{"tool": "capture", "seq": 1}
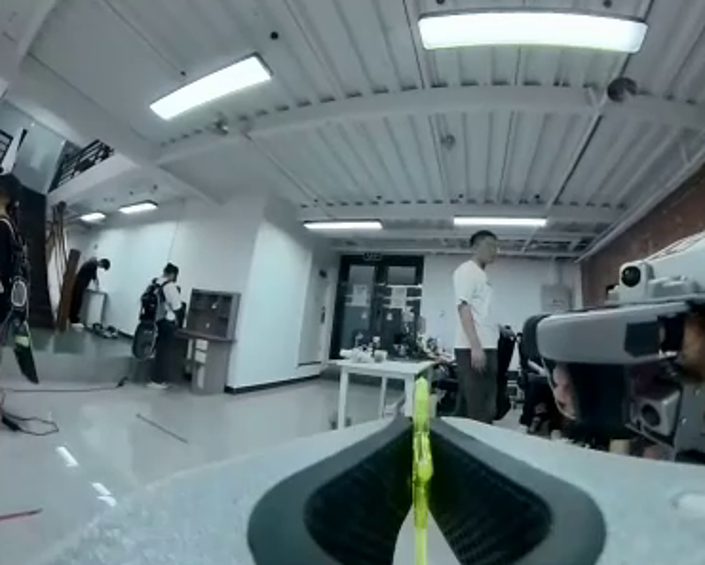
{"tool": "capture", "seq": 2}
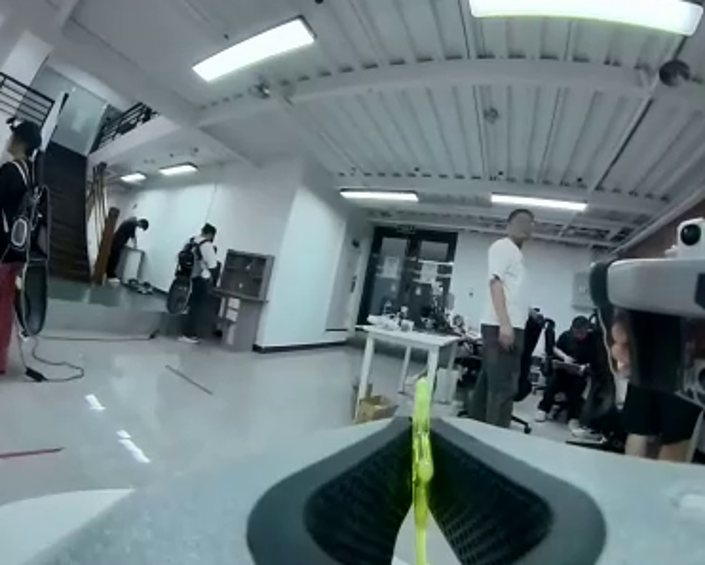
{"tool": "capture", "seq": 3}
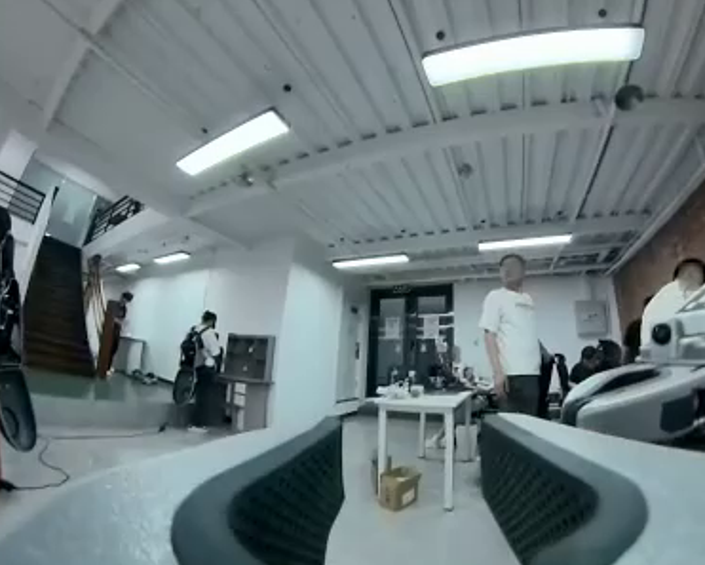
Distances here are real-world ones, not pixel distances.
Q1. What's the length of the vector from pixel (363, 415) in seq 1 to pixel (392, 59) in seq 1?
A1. Around 3.49m

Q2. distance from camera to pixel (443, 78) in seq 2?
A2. Around 1.86m

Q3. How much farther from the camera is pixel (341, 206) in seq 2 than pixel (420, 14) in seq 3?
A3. 3.52m

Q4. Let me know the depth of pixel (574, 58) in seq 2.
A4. Around 1.36m

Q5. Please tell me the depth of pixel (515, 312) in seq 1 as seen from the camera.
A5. Around 4.17m

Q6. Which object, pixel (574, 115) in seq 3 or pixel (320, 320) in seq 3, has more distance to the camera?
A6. Pixel (320, 320) in seq 3

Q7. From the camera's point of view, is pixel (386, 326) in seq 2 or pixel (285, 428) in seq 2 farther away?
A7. Pixel (386, 326) in seq 2

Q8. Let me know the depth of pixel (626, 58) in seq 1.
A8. Around 1.10m

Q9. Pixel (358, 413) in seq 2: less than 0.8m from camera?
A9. No

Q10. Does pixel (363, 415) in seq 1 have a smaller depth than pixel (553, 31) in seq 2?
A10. No

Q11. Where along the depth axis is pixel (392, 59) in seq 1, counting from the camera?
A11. Around 1.81m

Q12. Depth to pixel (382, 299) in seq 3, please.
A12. Around 5.13m

